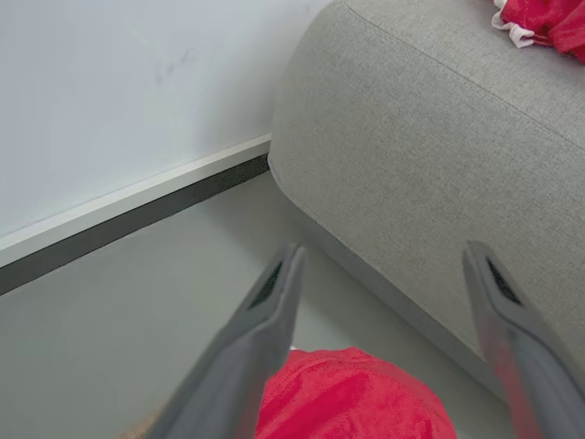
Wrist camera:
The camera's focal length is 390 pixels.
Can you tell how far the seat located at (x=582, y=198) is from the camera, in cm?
The camera is 25.5 centimetres from the seat located at (x=582, y=198).
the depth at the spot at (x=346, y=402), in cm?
I'd estimate 26.3 centimetres.
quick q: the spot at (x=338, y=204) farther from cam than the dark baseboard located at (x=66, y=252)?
nope
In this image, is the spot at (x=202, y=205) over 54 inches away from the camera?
nope
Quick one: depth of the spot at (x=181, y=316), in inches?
Somewhere near 19.2 inches.
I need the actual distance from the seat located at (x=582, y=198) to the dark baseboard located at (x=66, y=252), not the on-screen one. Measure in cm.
Around 53.5 centimetres, point to point.
